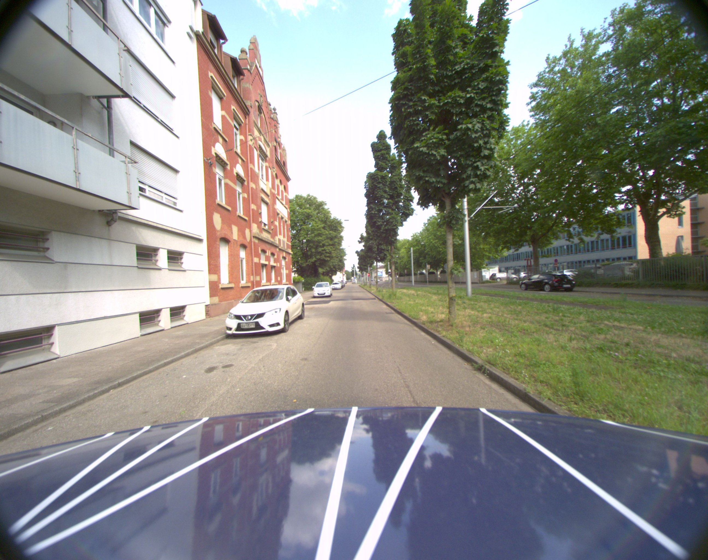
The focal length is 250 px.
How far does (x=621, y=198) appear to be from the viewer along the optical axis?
20.1 meters

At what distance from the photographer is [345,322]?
32.0 ft

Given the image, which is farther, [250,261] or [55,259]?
[250,261]

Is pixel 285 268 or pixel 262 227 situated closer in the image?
pixel 262 227

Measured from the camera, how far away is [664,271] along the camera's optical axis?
1591 cm

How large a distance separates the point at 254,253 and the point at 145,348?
33.5 ft

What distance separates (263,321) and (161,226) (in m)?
5.25

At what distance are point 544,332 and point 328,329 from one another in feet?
20.4

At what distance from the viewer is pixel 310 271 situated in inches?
1861

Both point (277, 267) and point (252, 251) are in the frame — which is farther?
point (277, 267)

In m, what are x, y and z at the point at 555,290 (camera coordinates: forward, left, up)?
(18.81, -15.14, -0.55)

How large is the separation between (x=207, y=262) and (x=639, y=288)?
1045 inches

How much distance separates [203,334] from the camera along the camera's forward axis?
8482mm

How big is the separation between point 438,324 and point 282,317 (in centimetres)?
489

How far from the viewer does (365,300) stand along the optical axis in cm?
1925

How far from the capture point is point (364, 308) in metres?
14.5

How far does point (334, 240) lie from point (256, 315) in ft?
127

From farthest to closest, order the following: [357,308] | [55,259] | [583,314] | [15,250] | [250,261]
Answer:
[250,261] > [357,308] > [583,314] > [55,259] > [15,250]

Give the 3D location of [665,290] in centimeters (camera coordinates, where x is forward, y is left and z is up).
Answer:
(1553, -1935, -46)

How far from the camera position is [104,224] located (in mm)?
6561

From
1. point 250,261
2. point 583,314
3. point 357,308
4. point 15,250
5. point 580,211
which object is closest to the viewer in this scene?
point 15,250

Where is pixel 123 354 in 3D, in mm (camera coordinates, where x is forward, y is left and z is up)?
(6199, 5792, -1781)

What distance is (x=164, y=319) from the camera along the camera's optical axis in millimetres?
8526
